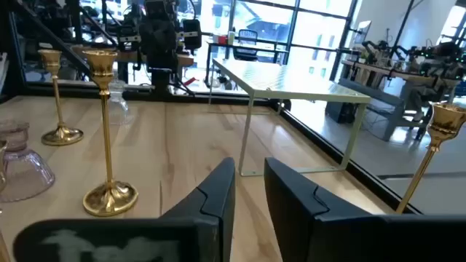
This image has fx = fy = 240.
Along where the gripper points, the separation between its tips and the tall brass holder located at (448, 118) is 11.4 centimeters.
